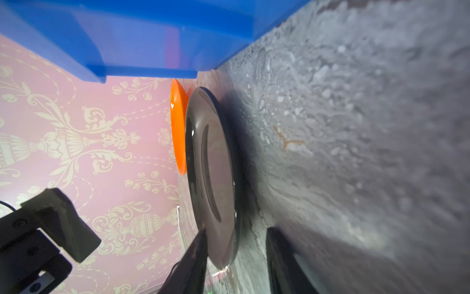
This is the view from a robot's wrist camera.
How far should the hand move laterally to line up with the black plate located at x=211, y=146? (in m) Answer in a sentence.

The left/right displacement of the black plate relative to the tool tip is 0.024 m left.

What forward distance along the gripper's pointing direction separates the fingertips from the black plate? (in m) Answer in a sentence.

Counting only the direction the gripper points, the black plate is ahead of the jaw tips by 0.079 m.

Tell me the up/down offset of the black plate relative to the end effector's line of sight in the wrist image. (in m) Answer in a sentence.

Measured in the wrist cam image, the black plate's vertical distance from the end effector's aim line is 0.015 m up.

